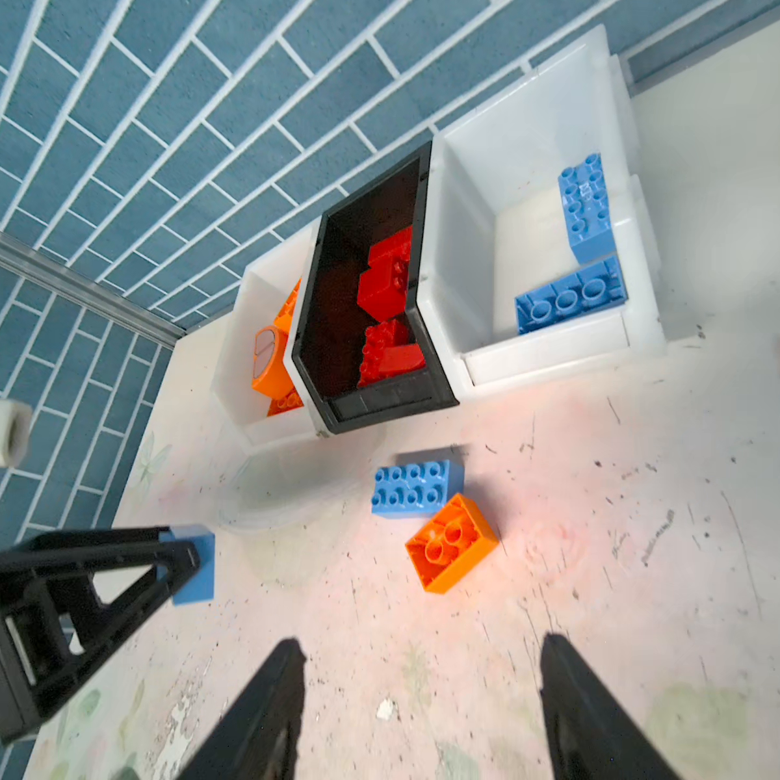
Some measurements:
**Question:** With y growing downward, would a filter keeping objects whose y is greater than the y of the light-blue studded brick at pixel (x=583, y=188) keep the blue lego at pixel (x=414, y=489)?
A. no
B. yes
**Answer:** B.

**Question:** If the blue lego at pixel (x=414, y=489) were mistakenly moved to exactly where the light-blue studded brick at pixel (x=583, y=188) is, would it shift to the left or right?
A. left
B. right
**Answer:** B.

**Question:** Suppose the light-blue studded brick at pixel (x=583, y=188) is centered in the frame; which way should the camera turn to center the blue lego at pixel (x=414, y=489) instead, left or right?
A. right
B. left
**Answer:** B.

